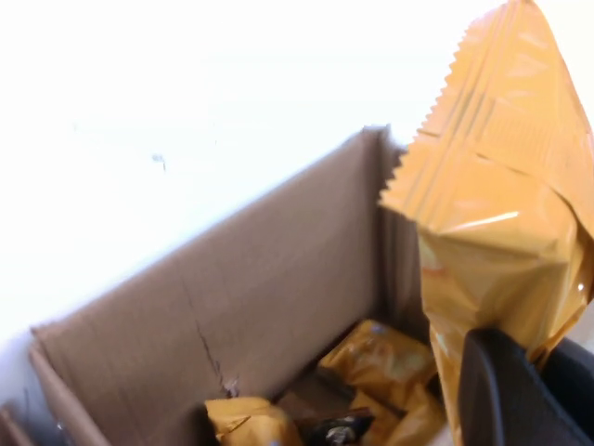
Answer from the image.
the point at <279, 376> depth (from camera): 45.8 cm
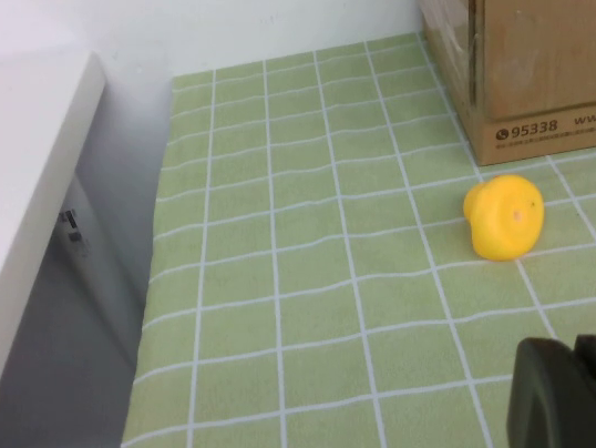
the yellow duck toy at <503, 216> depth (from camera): 37.7 cm
